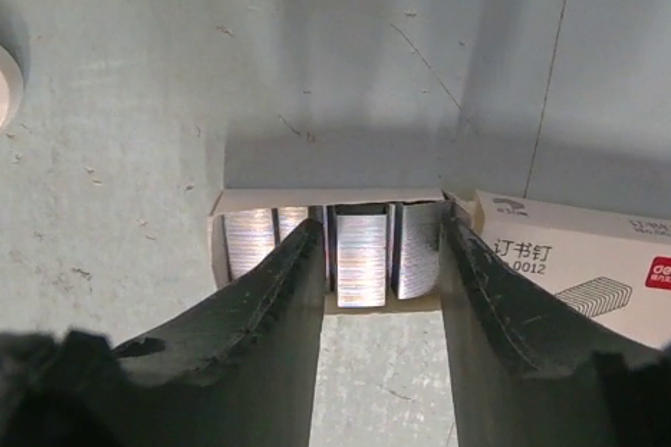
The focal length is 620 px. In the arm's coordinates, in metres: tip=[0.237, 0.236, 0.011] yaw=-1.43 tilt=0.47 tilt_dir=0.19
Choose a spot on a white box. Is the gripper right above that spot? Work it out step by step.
White box: at (588, 270)
Where the gripper would land: (380, 233)
Gap right in the image ≈ 0.050 m
Gap up in the image ≈ -0.009 m
Image right, in the arm's axes = (cos(yaw), sin(yaw)) = (cos(-1.43), sin(-1.43)) = (0.140, -0.990)
Image up, in the arm's axes = (-sin(yaw), cos(yaw)) = (0.990, 0.140)
Move = gap right * image right + gap up * image up = 0.050 * (0.140, -0.990) + (-0.009) * (0.990, 0.140) = (-0.002, -0.051) m
New position = tip + move = (0.237, 0.236) + (-0.002, -0.051) = (0.235, 0.185) m
Distance to move = sqrt((-0.002)^2 + (-0.051)^2) = 0.051 m
Lined up (within 0.02 m)? 0.051 >= 0.02, so no
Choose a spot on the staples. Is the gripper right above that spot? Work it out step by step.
Staples: at (361, 262)
Where the gripper would land: (380, 233)
Gap right in the image ≈ -0.005 m
Gap up in the image ≈ -0.006 m
Image right, in the arm's axes = (cos(yaw), sin(yaw)) = (cos(-1.43), sin(-1.43)) = (0.140, -0.990)
Image up, in the arm's axes = (-sin(yaw), cos(yaw)) = (0.990, 0.140)
Move = gap right * image right + gap up * image up = -0.005 * (0.140, -0.990) + (-0.006) * (0.990, 0.140) = (-0.007, 0.004) m
New position = tip + move = (0.237, 0.236) + (-0.007, 0.004) = (0.230, 0.240) m
Distance to move = sqrt((-0.007)^2 + 0.004^2) = 0.008 m
Lined up (within 0.02 m)? 0.008 < 0.02, so yes
